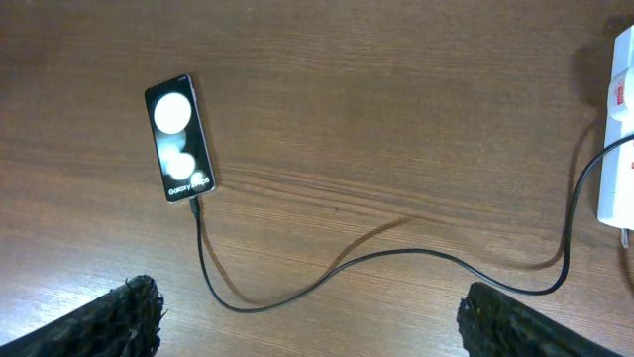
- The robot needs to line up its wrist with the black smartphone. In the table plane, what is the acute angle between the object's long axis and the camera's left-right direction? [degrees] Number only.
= 74
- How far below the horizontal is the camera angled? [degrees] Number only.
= 78
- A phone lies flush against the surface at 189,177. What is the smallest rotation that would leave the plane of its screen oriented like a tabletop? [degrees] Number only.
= 1
